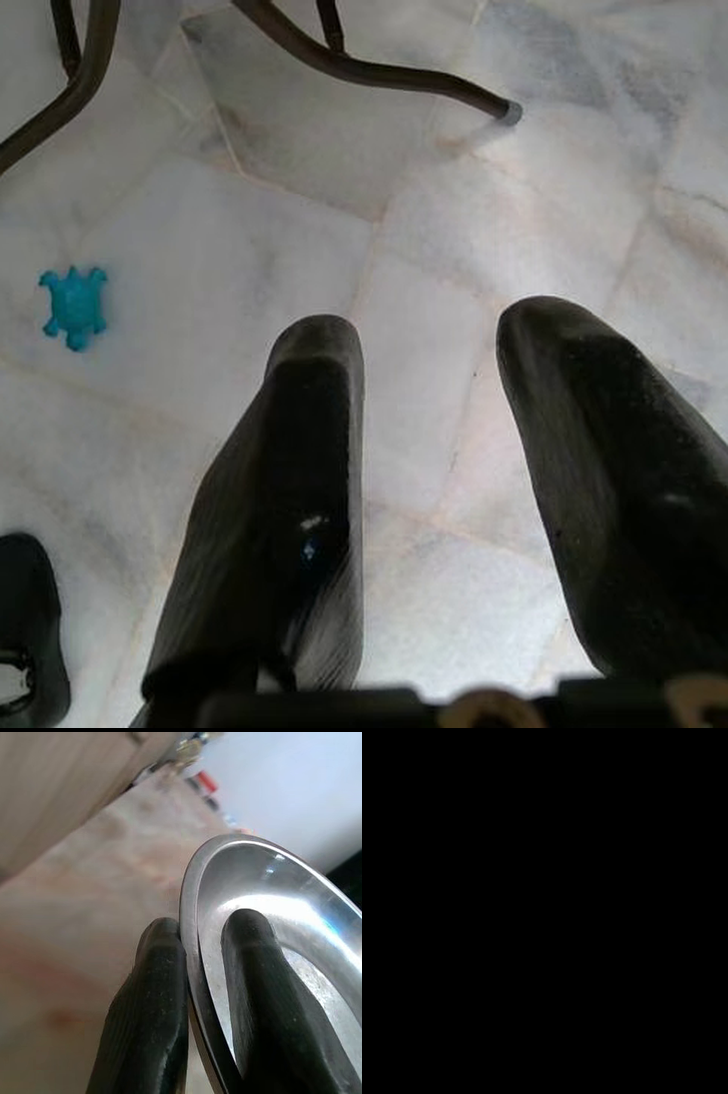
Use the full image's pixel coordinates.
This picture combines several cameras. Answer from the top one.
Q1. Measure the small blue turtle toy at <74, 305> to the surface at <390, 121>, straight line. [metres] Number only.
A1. 0.412

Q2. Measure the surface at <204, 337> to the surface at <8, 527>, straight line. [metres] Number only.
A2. 0.281

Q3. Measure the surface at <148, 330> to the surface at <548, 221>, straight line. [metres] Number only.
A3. 0.467

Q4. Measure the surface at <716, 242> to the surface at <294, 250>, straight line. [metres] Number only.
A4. 0.491

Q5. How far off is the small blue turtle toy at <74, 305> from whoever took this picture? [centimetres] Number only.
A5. 65.7

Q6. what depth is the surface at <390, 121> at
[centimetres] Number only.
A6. 71.3

